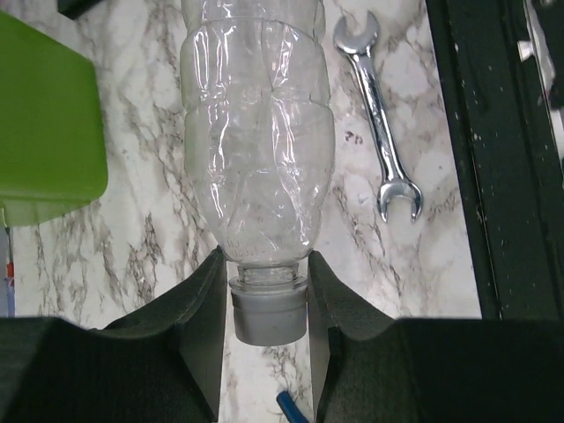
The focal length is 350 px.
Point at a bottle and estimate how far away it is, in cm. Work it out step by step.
Position in the image: (259, 138)
Edges: (192, 174), (332, 166)
Size in the image = √((332 − 192)² + (174 − 166)²) = 140 px
True size ≈ 5.4 cm
Distance = focal length × true size / size in the image = 350 × 5.4 / 140 = 13.5 cm
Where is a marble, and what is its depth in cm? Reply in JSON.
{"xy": [91, 264], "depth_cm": 51.2}
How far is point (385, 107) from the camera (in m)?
0.346
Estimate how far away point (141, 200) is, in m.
0.476
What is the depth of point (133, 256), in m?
0.477
